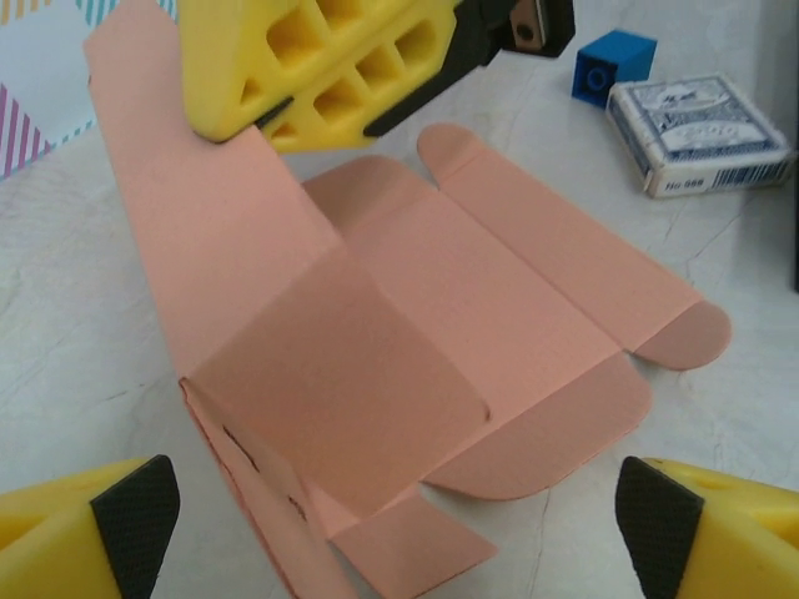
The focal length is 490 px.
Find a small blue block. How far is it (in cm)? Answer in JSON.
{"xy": [619, 56], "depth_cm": 30.0}
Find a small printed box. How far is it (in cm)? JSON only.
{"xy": [694, 136], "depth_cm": 25.8}
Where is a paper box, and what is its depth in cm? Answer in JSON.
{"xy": [381, 331], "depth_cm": 8.0}
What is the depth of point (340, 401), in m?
0.08
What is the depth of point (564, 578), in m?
0.15
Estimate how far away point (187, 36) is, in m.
0.11
